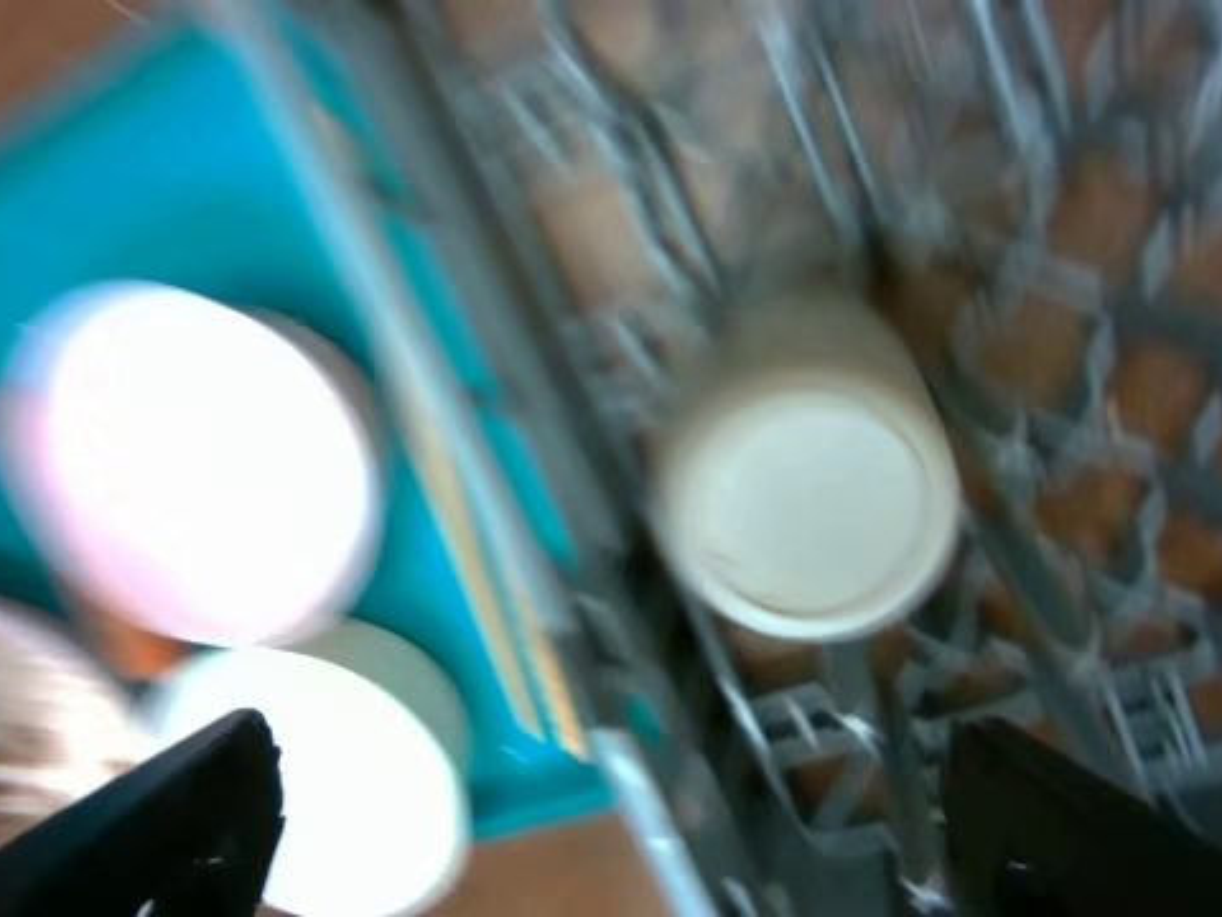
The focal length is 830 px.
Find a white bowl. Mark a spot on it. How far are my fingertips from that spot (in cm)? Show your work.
Where the fingertips would meet: at (609, 757), depth ≈ 9.5 cm
White bowl: at (808, 508), depth ≈ 15.9 cm
Forward = object depth − fingertip depth = 15.9 − 9.5 = 6.4 cm
Right of the fingertips ≈ 3.8 cm
Down from the fingertips ≈ -2.5 cm
Total distance = √(forward² + right² + down²) = √(6.4² + 3.8² + (-2.5)²) = 7.9 cm
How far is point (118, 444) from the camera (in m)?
0.279
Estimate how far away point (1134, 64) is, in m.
0.215
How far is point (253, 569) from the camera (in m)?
0.289
